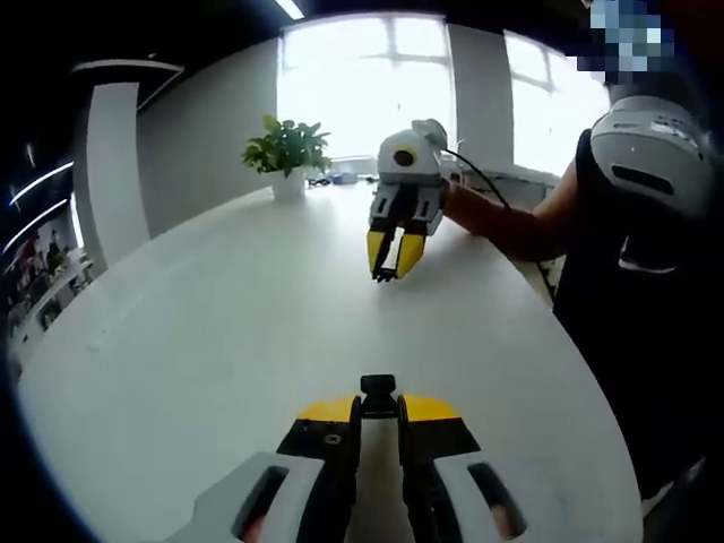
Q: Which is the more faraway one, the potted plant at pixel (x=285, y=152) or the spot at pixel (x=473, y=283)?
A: The potted plant at pixel (x=285, y=152) is more distant.
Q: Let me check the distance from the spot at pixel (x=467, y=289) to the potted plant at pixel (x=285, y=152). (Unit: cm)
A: approx 82 cm
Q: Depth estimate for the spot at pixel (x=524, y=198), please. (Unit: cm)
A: Around 205 cm.
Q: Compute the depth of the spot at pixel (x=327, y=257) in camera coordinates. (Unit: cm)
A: About 34 cm from the camera.
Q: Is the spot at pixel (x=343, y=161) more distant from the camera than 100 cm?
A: yes
